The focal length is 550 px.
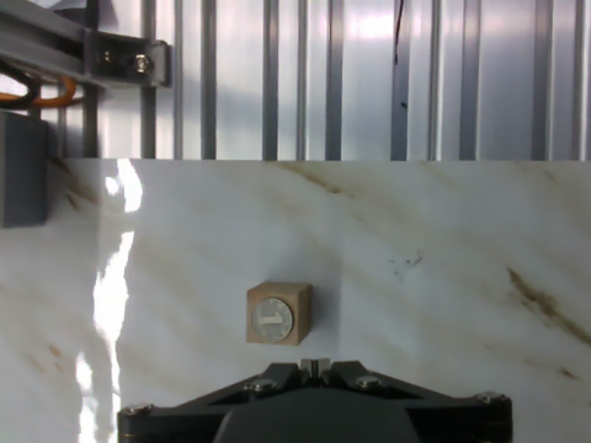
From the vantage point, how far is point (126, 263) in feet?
1.21

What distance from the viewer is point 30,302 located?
38.2 centimetres

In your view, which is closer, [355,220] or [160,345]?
[355,220]

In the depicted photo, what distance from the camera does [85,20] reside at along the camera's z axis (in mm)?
365

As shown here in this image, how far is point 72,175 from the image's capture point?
0.37 meters

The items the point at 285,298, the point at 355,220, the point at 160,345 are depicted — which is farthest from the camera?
the point at 160,345

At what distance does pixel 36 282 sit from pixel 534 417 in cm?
32.5

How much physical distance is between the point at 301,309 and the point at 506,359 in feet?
0.41

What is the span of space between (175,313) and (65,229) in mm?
92

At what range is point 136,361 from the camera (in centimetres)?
37.0

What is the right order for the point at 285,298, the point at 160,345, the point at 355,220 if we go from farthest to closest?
the point at 160,345, the point at 355,220, the point at 285,298

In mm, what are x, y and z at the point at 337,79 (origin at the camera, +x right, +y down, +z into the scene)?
(26, -87, 340)

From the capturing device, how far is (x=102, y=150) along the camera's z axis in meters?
0.37

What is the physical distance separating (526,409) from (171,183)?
0.26m

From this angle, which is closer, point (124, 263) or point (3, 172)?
point (3, 172)

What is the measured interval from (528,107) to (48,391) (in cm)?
35.6

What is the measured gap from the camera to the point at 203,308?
359 millimetres

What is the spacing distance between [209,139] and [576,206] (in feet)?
0.73

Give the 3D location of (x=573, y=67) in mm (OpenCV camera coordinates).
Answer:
(158, -88, 310)

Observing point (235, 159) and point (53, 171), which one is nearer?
point (235, 159)

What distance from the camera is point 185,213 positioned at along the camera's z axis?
1.176 feet

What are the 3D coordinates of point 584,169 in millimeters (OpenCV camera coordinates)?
(164, -30, 309)

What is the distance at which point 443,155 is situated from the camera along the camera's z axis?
327 mm
